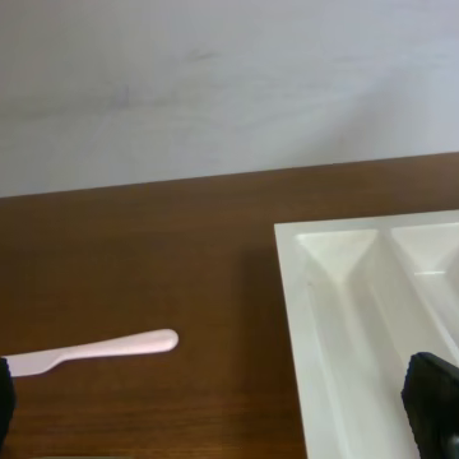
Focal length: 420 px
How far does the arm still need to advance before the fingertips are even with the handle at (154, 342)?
about 18.7 cm
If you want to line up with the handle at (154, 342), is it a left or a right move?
left
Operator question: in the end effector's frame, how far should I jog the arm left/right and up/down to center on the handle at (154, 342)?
left: 4.6 cm, down: 15.4 cm
